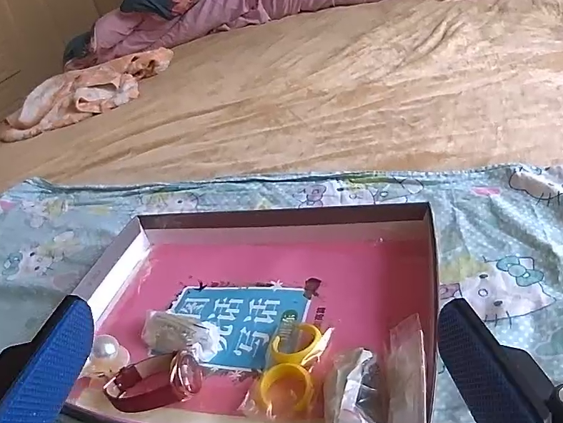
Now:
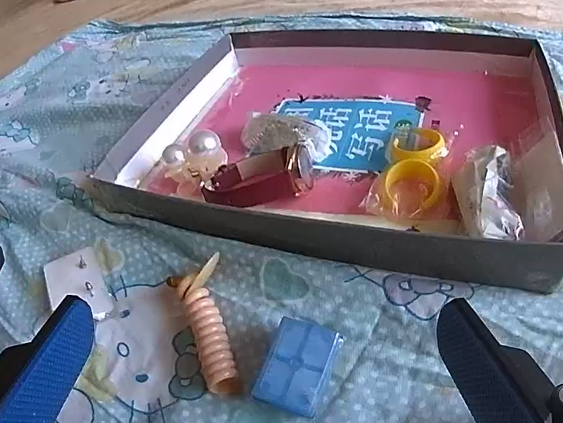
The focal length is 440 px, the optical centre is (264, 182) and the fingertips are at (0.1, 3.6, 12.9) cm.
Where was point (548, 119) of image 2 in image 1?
[418, 317]
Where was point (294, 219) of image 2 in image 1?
out of view
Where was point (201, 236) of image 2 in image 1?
out of view
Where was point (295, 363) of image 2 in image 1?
out of view
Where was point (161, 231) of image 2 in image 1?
out of view
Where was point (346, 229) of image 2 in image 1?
out of view
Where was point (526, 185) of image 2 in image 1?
[390, 387]
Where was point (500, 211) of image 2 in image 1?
[356, 422]
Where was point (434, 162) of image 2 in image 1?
[308, 364]
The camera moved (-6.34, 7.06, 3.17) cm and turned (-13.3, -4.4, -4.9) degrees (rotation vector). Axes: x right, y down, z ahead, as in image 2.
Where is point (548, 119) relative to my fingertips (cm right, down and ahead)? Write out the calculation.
Same point in image 1: (418, 317)
Lens distortion: too large to triangulate
Depth ≈ 26.6 cm
Right of the camera ≈ 20.4 cm
Down from the camera ≈ -4.5 cm
Offset = (right, down, depth) - fingertips = (20.4, -4.5, 26.6) - (0.1, 3.6, 12.9) = (20.3, -8.1, 13.7) cm
Between the fingers? no
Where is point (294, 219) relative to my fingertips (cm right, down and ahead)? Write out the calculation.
Same point in image 1: out of view, so can't triangulate
Depth ≈ 22.5 cm
Right of the camera = (x - centre x) × depth / focal length = (294 - 264) × 22.5 / 440 = 1.5 cm
Down from the camera = (y - centre y) × depth / focal length = (219 - 182) × 22.5 / 440 = 1.9 cm
Offset = (right, down, depth) - fingertips = (1.5, 1.9, 22.5) - (0.1, 3.6, 12.9) = (1.4, -1.7, 9.6) cm
Between the fingers? no
